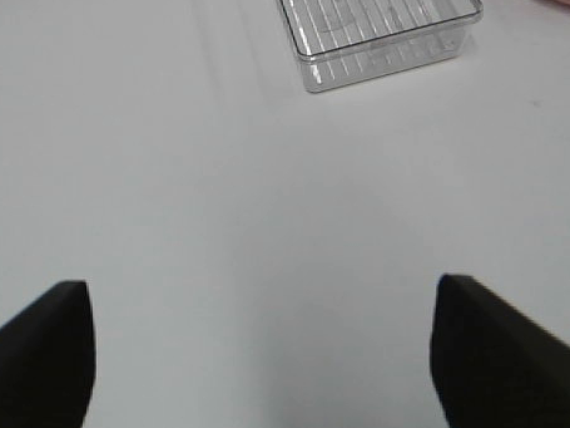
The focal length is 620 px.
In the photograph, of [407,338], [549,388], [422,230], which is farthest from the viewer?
[422,230]

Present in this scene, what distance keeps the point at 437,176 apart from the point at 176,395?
220 mm

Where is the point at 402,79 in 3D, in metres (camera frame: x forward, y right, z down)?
(0.462, 0.088, -0.101)

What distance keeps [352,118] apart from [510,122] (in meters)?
0.109

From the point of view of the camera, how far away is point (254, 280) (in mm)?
401

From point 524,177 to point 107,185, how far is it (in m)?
0.287

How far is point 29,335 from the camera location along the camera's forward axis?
0.094m

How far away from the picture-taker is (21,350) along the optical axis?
0.090 metres

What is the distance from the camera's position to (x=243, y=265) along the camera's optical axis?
40.5cm

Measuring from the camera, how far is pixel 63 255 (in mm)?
417

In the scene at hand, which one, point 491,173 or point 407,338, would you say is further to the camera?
point 491,173

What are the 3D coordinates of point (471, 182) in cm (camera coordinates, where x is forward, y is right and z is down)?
(42.1, 12.5, -2.1)

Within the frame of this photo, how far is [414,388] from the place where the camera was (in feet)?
1.203

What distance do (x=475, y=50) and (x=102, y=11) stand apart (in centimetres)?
30.7

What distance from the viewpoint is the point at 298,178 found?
430 mm

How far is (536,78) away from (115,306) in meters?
0.336

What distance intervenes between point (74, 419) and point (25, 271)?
332 millimetres

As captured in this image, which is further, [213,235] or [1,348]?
[213,235]

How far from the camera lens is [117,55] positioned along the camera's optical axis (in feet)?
1.603

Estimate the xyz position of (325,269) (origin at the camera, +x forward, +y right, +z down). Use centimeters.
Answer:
(40.1, 2.5, 3.5)

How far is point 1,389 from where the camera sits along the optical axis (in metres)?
0.082

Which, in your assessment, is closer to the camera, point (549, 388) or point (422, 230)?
point (549, 388)

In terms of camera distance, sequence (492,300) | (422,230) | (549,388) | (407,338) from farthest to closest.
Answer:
1. (422,230)
2. (407,338)
3. (492,300)
4. (549,388)
